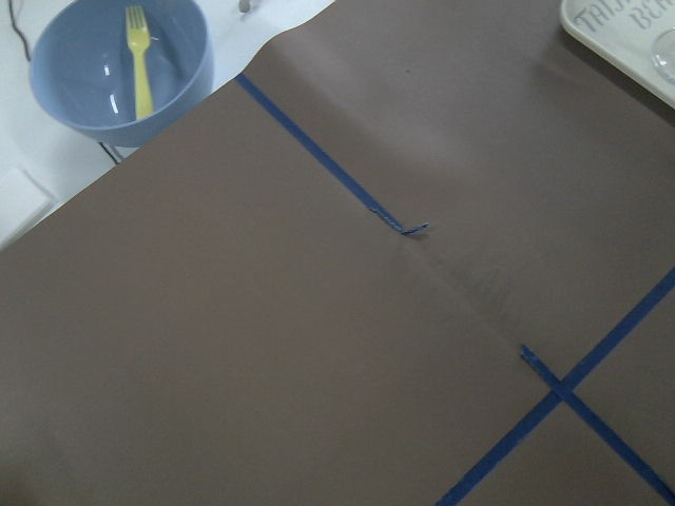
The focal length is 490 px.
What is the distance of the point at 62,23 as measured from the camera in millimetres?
518

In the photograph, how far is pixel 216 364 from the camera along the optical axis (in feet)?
1.270

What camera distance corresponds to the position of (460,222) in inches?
15.99

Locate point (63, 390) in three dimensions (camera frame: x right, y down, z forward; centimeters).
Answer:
(-22.0, 10.8, 39.2)

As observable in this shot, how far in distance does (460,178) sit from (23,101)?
54.8 centimetres

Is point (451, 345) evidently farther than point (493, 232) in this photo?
No

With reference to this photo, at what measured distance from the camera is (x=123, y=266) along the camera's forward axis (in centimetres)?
42.3

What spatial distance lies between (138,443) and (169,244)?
0.162 meters

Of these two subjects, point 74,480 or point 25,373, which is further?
point 25,373

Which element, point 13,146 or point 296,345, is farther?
point 13,146

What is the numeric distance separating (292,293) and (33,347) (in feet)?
0.726

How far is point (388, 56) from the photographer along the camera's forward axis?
468 millimetres

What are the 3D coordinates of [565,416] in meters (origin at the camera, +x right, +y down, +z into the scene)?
(0.163, 0.115, 0.350)

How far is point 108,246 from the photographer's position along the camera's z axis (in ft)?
1.413

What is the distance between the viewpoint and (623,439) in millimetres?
342

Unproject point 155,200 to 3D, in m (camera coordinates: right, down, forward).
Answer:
(-0.164, -0.049, 0.441)

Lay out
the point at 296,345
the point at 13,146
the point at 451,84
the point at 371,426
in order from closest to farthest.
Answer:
1. the point at 371,426
2. the point at 296,345
3. the point at 451,84
4. the point at 13,146

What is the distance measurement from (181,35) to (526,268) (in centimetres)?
45.0

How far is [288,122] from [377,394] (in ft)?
0.834

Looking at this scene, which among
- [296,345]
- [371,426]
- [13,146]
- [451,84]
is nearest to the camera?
[371,426]

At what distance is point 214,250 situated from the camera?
0.419 metres

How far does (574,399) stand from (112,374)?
13.91 inches

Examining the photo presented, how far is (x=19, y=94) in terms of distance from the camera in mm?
615
